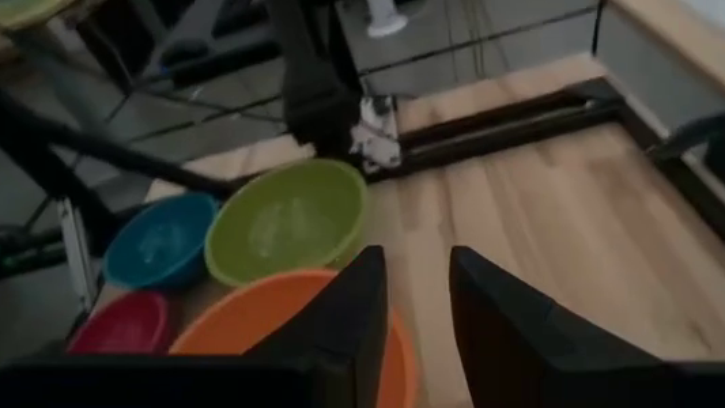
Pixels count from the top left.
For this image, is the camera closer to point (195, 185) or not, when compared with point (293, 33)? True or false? false
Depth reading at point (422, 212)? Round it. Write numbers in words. twenty-one inches
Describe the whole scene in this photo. Four colourful bowls, in blue, green, orange and pink, sit on the left side of a light wooden tabletop, while the right side of the table is mostly bare. Dark gripper fingers reach in from the bottom, and black frame bars and equipment stand around the table. The photo is dim and a bit blurry.
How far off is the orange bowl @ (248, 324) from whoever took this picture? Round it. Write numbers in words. sixteen inches
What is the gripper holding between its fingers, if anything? Nothing; the gap between its fingers is empty.
